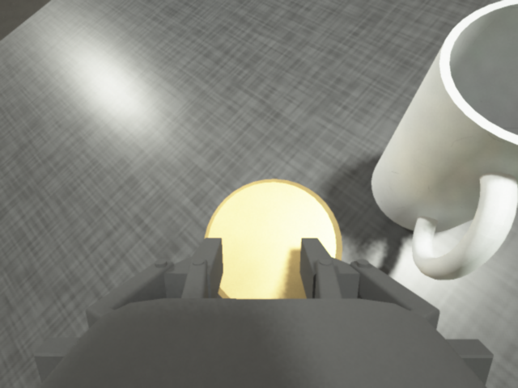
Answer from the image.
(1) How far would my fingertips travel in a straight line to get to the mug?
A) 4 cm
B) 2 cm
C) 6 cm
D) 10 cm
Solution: D)
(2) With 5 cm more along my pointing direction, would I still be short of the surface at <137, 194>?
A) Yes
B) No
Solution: A)
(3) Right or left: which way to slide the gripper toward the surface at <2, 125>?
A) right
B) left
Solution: B)
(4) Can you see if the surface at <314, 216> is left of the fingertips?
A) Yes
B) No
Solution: B)
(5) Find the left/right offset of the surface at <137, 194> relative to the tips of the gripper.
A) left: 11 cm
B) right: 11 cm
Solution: A)
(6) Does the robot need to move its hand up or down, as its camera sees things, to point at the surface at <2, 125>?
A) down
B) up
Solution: B)
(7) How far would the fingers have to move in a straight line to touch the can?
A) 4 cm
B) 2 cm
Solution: B)
